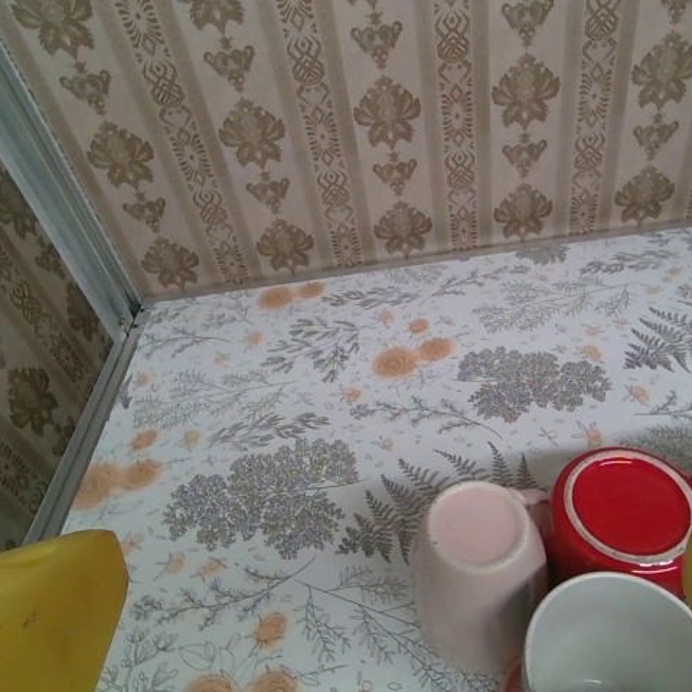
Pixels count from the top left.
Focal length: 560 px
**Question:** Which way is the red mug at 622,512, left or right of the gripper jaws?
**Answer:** Right

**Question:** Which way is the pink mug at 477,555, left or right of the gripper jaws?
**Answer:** Right

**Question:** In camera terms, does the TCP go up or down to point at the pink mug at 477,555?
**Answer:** Down

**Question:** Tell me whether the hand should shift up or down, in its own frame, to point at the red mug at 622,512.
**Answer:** Down

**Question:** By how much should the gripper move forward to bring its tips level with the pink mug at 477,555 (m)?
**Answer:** 0.13 m

